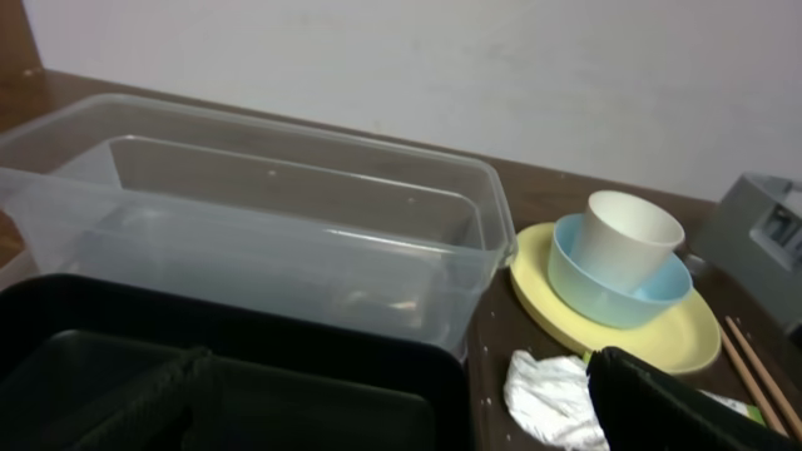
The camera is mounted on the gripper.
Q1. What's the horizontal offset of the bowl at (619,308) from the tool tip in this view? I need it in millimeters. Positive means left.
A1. -174

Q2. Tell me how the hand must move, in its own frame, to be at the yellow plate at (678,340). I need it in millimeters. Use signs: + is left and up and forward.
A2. -231, -163, 192

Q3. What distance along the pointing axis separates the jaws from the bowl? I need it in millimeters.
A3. 193

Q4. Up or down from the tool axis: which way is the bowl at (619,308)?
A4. down

